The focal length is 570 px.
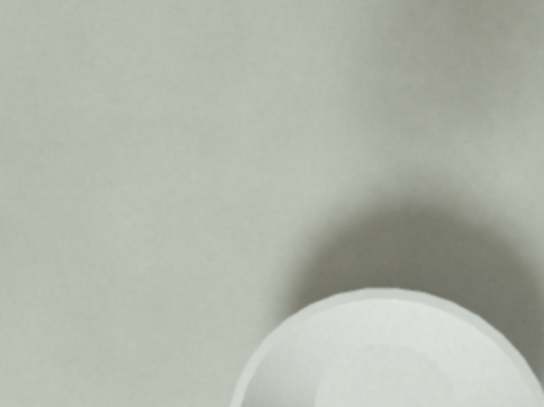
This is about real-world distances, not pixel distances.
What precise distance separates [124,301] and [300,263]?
64mm

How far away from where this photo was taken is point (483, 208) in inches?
7.05

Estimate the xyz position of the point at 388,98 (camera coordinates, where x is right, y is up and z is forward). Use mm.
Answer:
(38, 34, 185)

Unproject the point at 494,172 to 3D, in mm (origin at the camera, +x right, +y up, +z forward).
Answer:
(71, 10, 178)

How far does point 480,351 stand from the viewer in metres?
0.163

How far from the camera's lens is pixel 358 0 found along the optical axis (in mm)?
186

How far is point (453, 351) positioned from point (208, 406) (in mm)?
87

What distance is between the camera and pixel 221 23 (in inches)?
7.69

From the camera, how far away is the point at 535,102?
175 millimetres

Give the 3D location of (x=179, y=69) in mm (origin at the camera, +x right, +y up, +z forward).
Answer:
(-31, 45, 199)

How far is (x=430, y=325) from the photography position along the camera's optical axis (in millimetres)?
170

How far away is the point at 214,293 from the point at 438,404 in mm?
83

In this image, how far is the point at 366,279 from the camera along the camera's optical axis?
0.187m

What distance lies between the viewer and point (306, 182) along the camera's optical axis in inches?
7.50

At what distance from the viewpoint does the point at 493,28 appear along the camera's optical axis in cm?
17.8

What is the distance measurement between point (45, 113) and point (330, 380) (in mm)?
136
